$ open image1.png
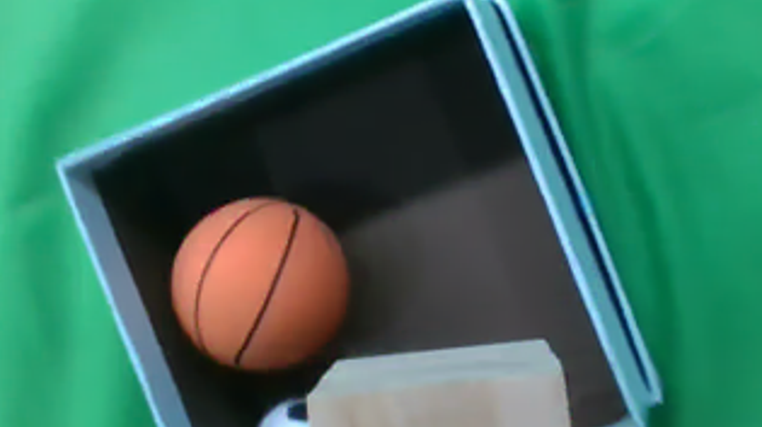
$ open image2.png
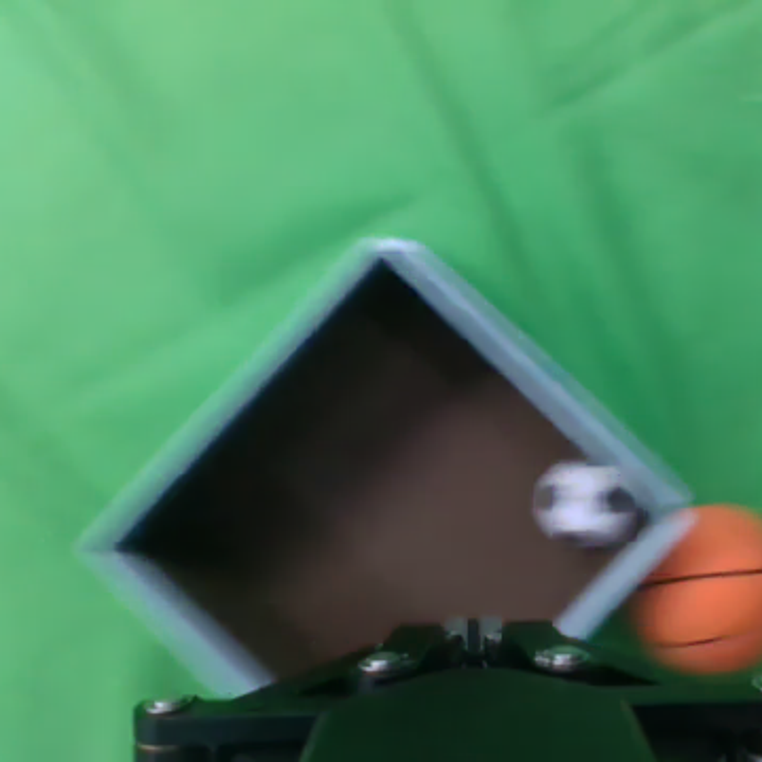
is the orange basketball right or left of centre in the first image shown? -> Left
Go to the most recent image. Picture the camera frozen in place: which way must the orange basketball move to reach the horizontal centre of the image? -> Left
